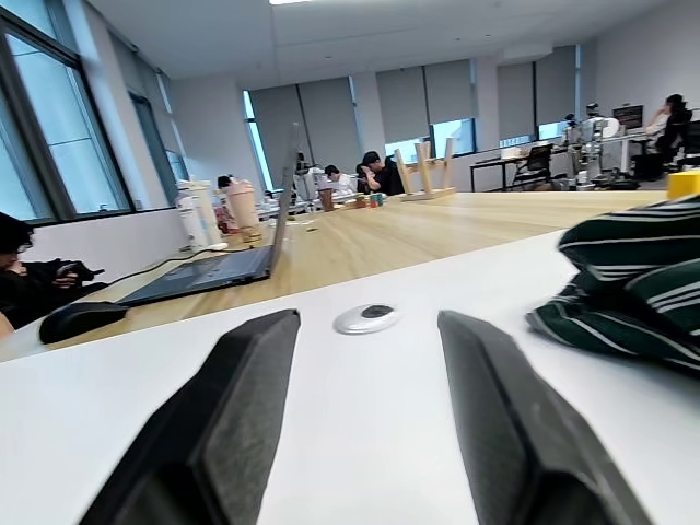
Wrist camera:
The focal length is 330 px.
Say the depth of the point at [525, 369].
6.5cm.
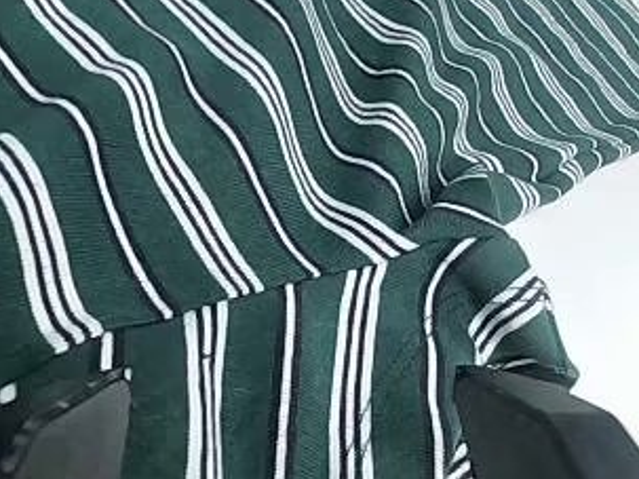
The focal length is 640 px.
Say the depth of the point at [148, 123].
16.6cm.
